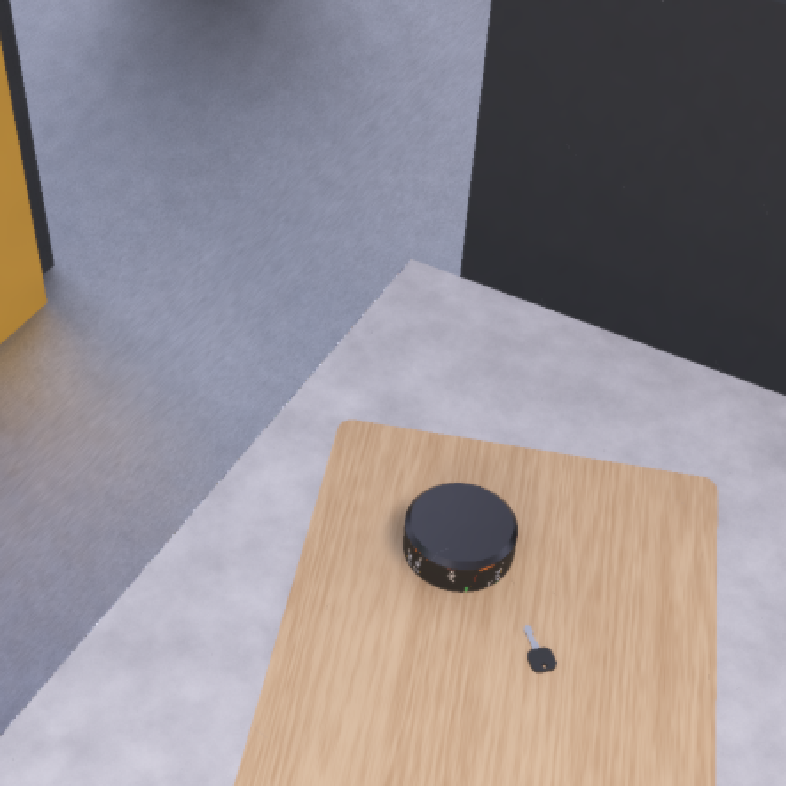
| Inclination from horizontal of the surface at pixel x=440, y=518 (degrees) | 0 |
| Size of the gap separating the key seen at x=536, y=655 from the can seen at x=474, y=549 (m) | 0.041 |
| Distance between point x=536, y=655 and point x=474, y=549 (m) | 0.088 |
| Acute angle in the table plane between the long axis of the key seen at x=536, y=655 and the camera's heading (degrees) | 19 |
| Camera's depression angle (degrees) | 44 |
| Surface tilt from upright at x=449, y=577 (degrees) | 1 |
